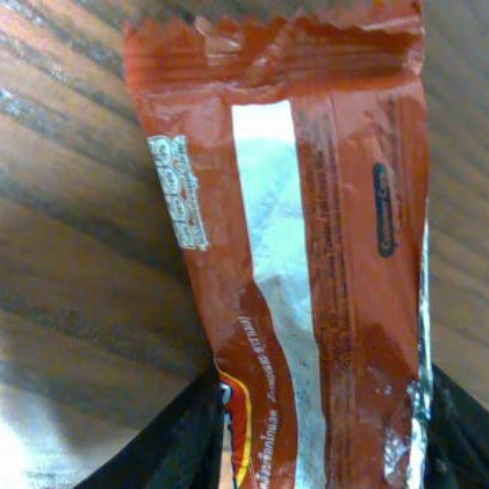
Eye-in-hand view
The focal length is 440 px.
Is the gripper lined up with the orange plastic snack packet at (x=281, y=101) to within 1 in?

no

